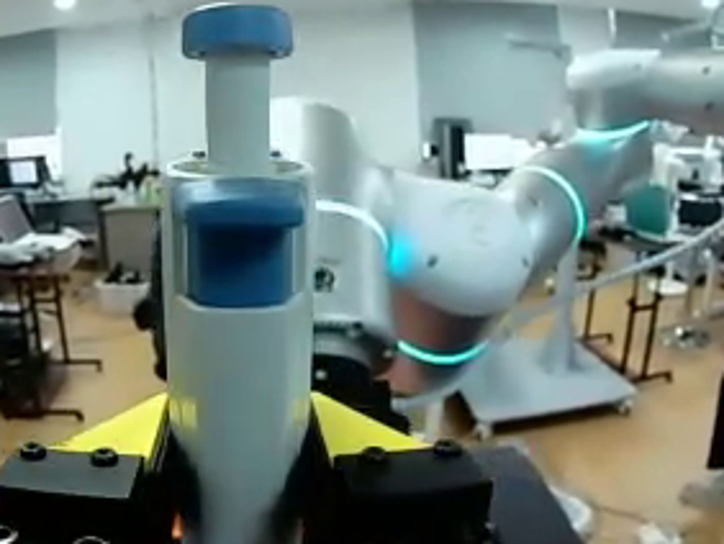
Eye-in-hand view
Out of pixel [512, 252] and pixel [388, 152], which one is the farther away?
Pixel [388, 152]
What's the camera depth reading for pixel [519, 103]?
Approx. 549 cm
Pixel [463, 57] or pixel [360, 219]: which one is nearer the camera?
Pixel [360, 219]
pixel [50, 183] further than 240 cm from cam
Yes
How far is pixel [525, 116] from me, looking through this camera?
Approx. 553 cm
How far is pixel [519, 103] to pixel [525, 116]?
Approx. 15 cm
